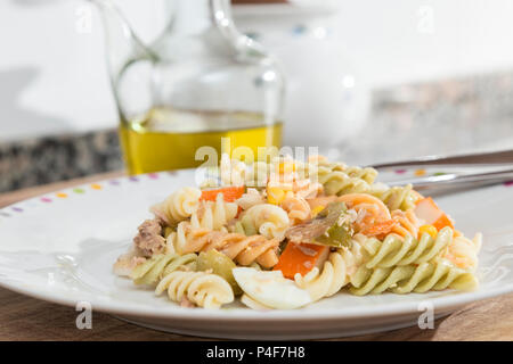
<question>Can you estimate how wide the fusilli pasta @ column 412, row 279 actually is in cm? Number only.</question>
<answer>0.9</answer>
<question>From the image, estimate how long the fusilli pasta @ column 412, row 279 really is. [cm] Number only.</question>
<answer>4.0</answer>
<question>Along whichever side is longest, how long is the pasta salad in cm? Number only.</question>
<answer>11.8</answer>
